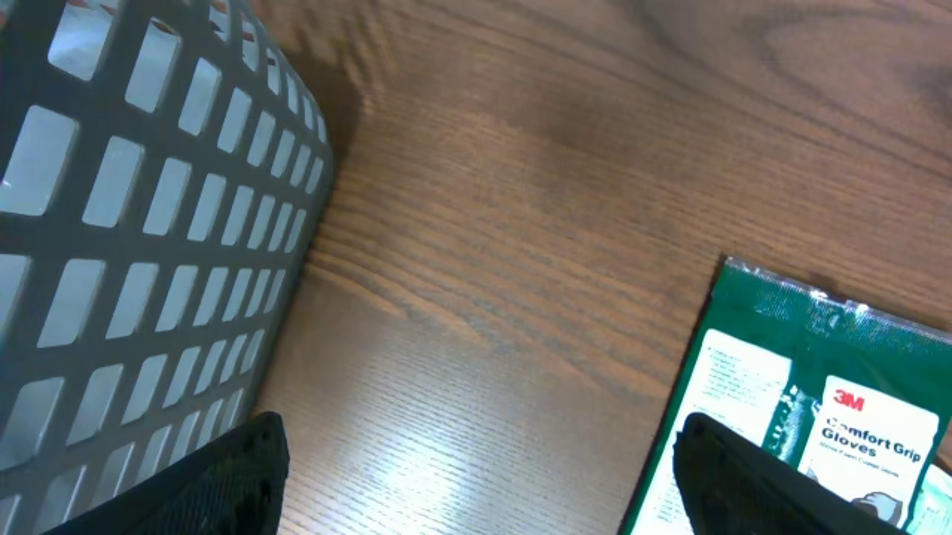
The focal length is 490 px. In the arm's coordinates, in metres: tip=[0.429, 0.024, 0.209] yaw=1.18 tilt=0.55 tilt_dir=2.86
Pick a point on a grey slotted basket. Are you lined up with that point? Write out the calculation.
Grey slotted basket: pixel (167, 164)
Spot straight below the gripper: (499, 350)
Gap right in the picture ≈ -0.105 m
Gap up in the picture ≈ 0.073 m
Picture right, in the arm's axes = (cos(yaw), sin(yaw)) = (cos(1.18), sin(1.18)) = (0.381, 0.925)
Picture up, in the arm's axes = (-sin(yaw), cos(yaw)) = (-0.925, 0.381)
Move = gap right * picture right + gap up * picture up = -0.105 * (0.381, 0.925) + 0.073 * (-0.925, 0.381) = (-0.108, -0.069) m
New position = tip + move = (0.429, 0.024) + (-0.108, -0.069) = (0.321, -0.045) m
Distance to move = sqrt((-0.108)^2 + (-0.069)^2) = 0.128 m
Lined up (within 0.02 m)? 0.128 >= 0.02, so no
